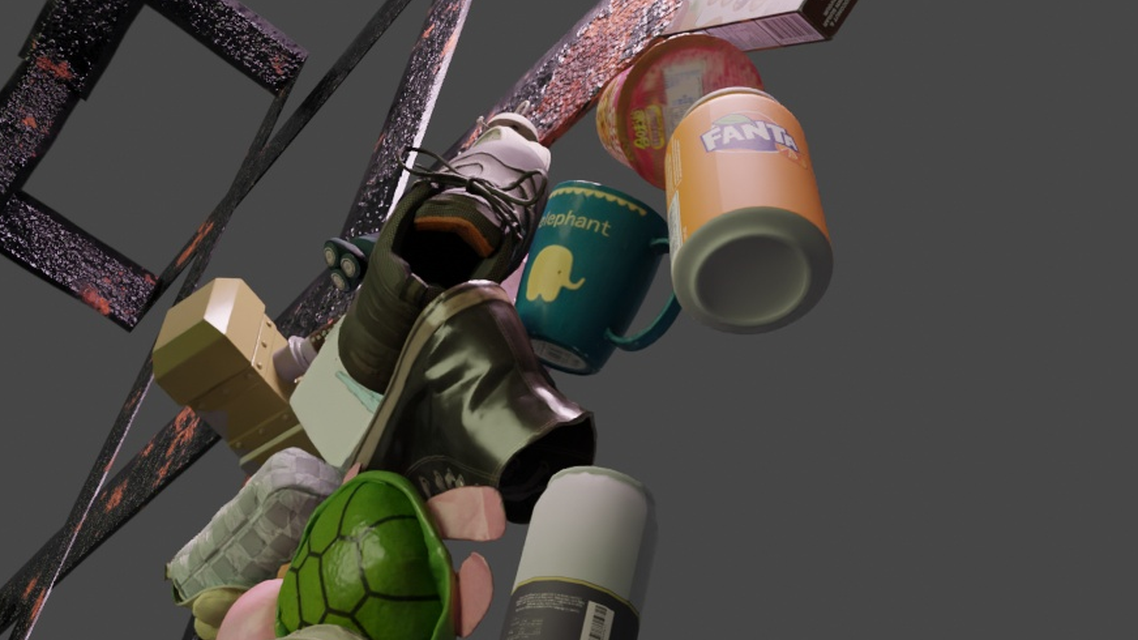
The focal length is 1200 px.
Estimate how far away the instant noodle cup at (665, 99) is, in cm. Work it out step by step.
Opposite edges: (727, 41), (613, 157)
Real span: about 10.8 cm
Span in the image = sqrt((727 - 613)^2 + (157 - 41)^2) = 163 px
Depth = focal length * real span / span in the image = 1200 * 10.8 / 163 = 79.5 cm
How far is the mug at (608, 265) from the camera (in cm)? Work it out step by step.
Opposite edges: (587, 181), (587, 375)
Real span: about 12.3 cm
Span in the image = 375 - 181 = 194 px
Depth = focal length * real span / span in the image = 1200 * 12.3 / 194 = 76.1 cm
